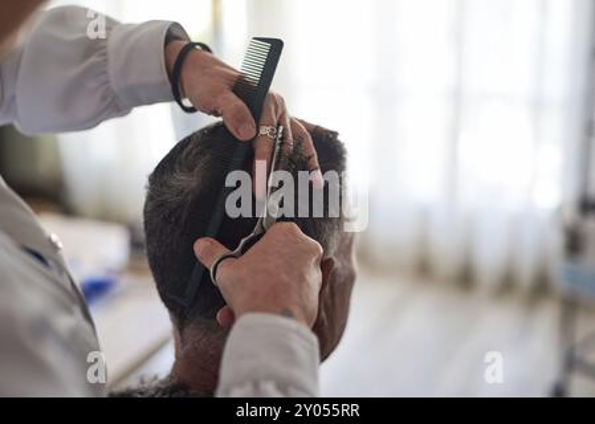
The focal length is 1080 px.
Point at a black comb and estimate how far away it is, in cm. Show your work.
Pixel: (253, 98)
Opposite edges: (184, 310), (269, 40)
Size in the image = √((269 − 184)² + (310 − 40)²) = 283 px
Real size ≈ 22.0 cm
Depth = focal length × real size / size in the image = 1080 × 22.0 / 283 = 84.0 cm
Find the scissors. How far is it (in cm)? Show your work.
Pixel: (267, 211)
Opposite edges: (216, 284), (282, 126)
Size in the image = √((282 − 216)² + (284 − 126)²) = 171 px
Real size ≈ 12.9 cm
Depth = focal length × real size / size in the image = 1080 × 12.9 / 171 = 81.5 cm
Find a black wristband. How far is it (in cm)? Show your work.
Pixel: (179, 73)
Opposite edges: (178, 104), (191, 41)
Size in the image = √((191 − 178)² + (104 − 41)²) = 64 px
Real size ≈ 5.2 cm
Depth = focal length × real size / size in the image = 1080 × 5.2 / 64 = 87.8 cm
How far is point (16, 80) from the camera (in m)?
0.910
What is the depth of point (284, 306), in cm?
73.4
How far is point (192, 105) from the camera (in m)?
0.875
